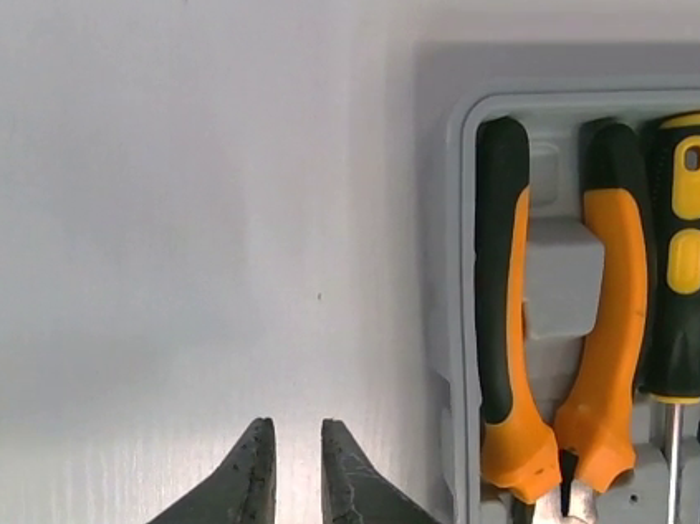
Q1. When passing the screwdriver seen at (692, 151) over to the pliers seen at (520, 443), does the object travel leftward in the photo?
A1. Yes

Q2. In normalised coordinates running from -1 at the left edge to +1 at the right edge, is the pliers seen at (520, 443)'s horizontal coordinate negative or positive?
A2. Positive

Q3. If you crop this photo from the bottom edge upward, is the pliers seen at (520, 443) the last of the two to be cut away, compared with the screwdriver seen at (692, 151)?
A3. No

